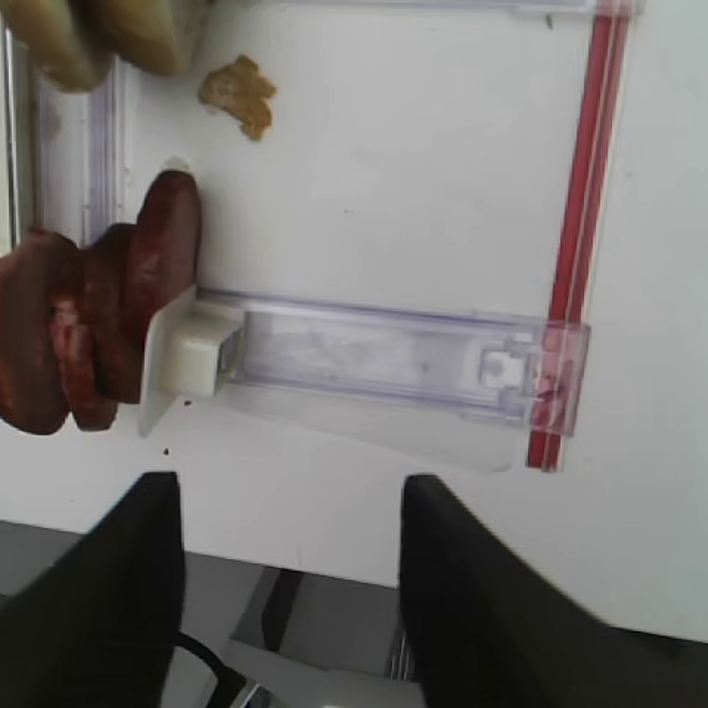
Prompt: i need the depth for the crumb
1) 24.1 centimeters
2) 41.8 centimeters
3) 72.6 centimeters
4) 125.9 centimeters
Response: 1

Prompt: I'd like to know the width of the crumb.
1) 2.4 centimeters
2) 4.8 centimeters
Response: 1

